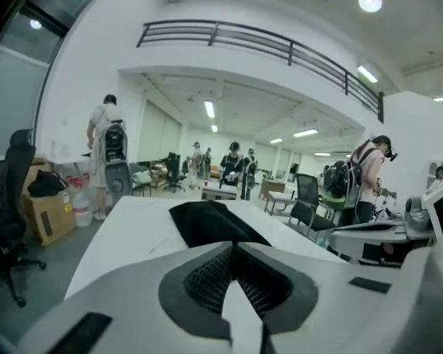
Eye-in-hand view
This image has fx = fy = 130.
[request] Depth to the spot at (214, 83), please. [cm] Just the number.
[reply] 248
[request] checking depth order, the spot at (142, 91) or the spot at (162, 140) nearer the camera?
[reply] spot at (142, 91)
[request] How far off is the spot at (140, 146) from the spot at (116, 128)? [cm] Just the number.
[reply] 236
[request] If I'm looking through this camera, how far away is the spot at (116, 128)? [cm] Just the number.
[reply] 125
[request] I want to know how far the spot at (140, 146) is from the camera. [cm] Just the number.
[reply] 334
